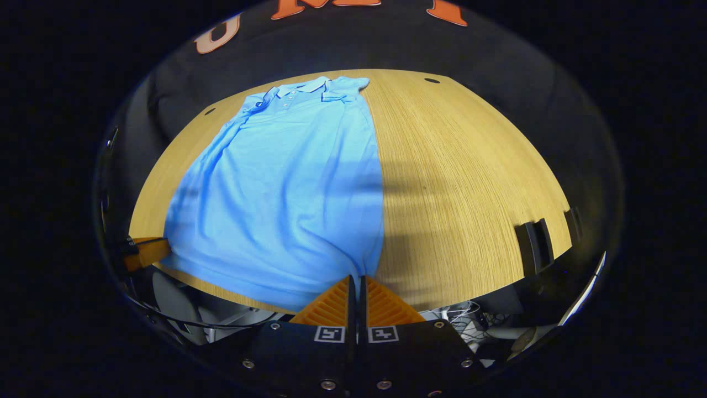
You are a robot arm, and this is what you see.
**Question:** Along the viewing direction, how far away is the shirt at pixel (288, 193)? Use inches.
**Answer:** 7.2 inches

**Question:** what's the gap in depth from the spot at pixel (310, 245) to the spot at pixel (299, 105)
Use inches.
**Answer:** 5.7 inches

**Question:** Range to the spot at pixel (258, 204)? Use inches.
**Answer:** 7.0 inches

**Question:** Please tell me the depth of the spot at pixel (391, 80) as seen from the camera. Use inches.
**Answer:** 14.8 inches

**Question:** What's the spatial distance between the spot at pixel (342, 117) and the shirt at pixel (288, 193)? Use inches.
**Answer:** 6.7 inches

**Question:** How far away does the spot at pixel (390, 327) sit from the point where this was shot? Use inches.
**Answer:** 2.6 inches

**Question:** In three-dimensional space, how far apart are the spot at pixel (368, 110) and the spot at pixel (391, 80)? Use inches.
**Answer:** 10.1 inches

**Question:** Let me know the depth of the spot at pixel (342, 117). Use inches.
**Answer:** 10.0 inches

